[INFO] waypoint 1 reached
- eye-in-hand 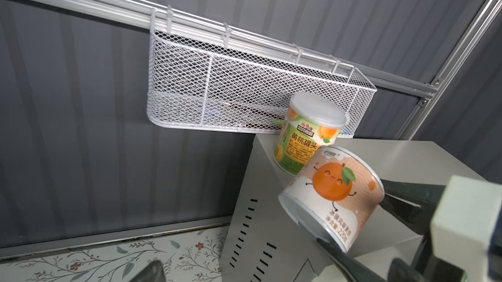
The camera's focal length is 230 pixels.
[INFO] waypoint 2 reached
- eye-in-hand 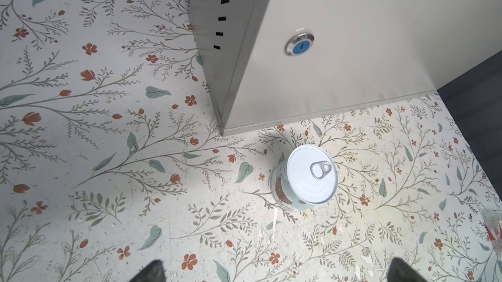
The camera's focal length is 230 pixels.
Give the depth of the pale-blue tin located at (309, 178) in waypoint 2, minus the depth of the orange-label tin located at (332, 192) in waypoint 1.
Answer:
107 mm
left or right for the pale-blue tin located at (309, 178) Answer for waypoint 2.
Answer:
right
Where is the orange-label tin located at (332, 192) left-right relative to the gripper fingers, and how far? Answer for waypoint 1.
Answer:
right by 48 mm
